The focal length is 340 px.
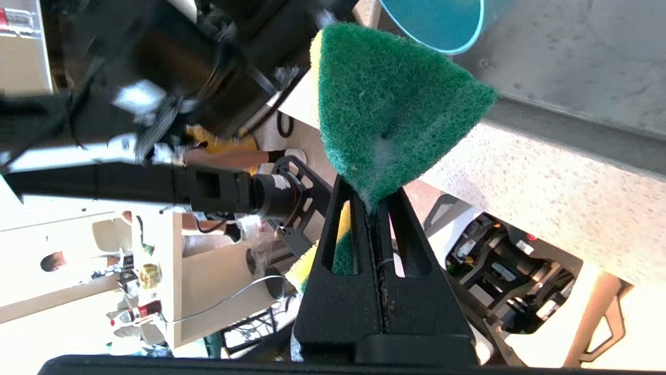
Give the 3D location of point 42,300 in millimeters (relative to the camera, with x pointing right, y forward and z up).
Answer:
(-3014, 3414, -1152)

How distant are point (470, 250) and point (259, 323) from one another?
1914 millimetres

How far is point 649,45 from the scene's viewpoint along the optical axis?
0.433 meters

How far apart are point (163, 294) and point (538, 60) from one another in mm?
1738

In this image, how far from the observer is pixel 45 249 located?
3.331m

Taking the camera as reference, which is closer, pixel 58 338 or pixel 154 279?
pixel 154 279

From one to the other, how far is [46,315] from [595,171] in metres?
4.548

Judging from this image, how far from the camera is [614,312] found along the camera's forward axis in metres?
0.902

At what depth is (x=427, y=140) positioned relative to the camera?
0.100m

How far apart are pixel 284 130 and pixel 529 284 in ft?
5.444

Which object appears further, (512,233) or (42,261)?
(42,261)

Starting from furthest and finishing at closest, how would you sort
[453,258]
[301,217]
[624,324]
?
[453,258] → [624,324] → [301,217]

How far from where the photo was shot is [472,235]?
1.131 metres

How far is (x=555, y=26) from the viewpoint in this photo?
501mm

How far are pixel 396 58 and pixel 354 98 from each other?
17 millimetres

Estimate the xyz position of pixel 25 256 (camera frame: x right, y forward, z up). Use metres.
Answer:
(-3.035, 3.241, -0.666)

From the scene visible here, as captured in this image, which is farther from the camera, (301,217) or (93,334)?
(93,334)

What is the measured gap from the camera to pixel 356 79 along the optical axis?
97 millimetres

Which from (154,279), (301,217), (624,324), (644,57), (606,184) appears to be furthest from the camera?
(154,279)

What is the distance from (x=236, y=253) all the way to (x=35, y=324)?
108.61 inches

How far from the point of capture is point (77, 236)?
3.483m

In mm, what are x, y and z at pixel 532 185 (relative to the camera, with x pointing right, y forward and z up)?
(218, 368, 3)

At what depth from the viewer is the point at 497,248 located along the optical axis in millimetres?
1088
